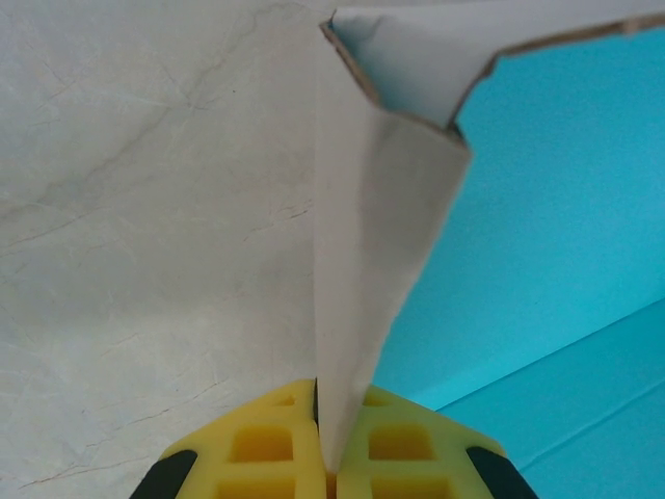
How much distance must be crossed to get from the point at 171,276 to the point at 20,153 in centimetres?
8.4

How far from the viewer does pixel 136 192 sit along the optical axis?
0.18 meters

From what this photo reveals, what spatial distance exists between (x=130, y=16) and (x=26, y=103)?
0.06m

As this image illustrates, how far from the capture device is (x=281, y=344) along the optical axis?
0.594ft

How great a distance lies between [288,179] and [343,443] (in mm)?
145

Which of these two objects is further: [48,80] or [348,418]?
[48,80]

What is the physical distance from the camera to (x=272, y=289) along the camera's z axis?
0.601 feet

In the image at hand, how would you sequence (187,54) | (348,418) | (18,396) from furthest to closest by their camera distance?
(187,54) > (18,396) > (348,418)

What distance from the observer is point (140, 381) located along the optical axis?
171 millimetres

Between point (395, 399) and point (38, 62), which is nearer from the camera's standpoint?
point (395, 399)

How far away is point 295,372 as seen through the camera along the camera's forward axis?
181mm

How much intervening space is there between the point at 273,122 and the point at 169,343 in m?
0.11

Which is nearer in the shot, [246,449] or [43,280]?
[246,449]

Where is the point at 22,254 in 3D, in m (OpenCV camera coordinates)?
(-0.129, 0.001, 0.170)

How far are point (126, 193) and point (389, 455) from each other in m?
0.16

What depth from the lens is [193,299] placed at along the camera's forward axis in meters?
0.18

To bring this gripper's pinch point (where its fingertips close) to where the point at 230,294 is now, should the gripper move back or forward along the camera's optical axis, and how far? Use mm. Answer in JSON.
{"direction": "forward", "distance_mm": 88}

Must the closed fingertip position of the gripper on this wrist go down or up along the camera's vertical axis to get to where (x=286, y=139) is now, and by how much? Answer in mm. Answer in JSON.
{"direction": "up", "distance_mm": 87}

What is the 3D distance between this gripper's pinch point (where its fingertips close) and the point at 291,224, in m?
0.11

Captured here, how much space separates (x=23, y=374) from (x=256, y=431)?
0.491 ft

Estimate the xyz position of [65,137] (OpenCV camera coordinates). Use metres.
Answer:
(-0.115, -0.050, 0.178)

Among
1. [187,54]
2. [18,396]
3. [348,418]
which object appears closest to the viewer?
[348,418]

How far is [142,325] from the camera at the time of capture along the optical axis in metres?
0.17

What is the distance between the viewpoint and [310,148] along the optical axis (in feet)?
0.63

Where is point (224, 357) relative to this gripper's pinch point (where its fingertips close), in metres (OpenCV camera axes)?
(-0.045, 0.011, 0.084)

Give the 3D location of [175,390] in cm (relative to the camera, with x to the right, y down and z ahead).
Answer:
(-6.5, 5.9, 17.3)

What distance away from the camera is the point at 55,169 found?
0.577 feet
